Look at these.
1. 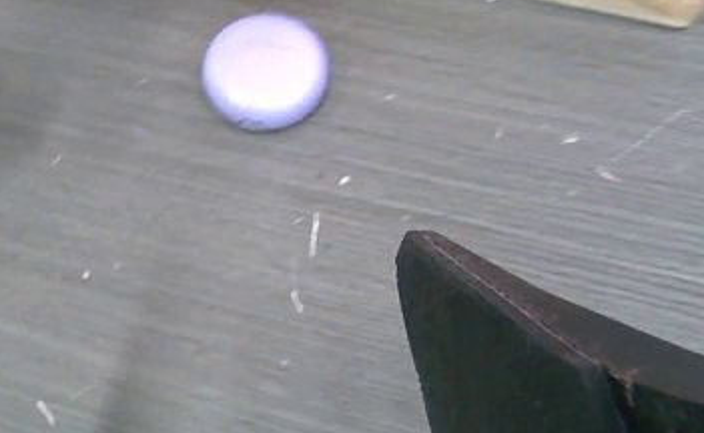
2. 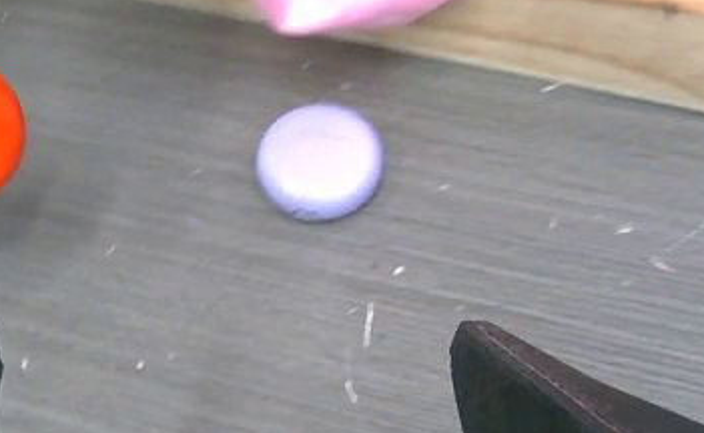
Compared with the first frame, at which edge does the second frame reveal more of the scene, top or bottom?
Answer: top
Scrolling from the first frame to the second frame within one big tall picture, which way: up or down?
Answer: up
